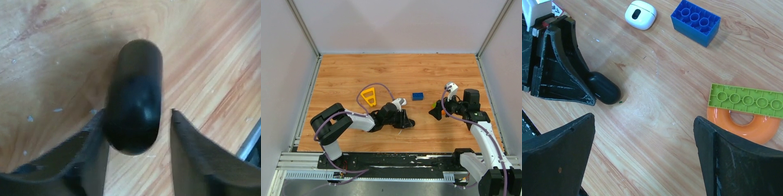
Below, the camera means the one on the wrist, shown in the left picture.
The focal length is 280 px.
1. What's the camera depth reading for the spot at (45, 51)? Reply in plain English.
Somewhere near 13.2cm.
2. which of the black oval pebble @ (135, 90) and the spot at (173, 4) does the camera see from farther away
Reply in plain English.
The spot at (173, 4) lies farther out.
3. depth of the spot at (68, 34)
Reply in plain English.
13.7cm from the camera.
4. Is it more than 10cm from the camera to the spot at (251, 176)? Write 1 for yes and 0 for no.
0
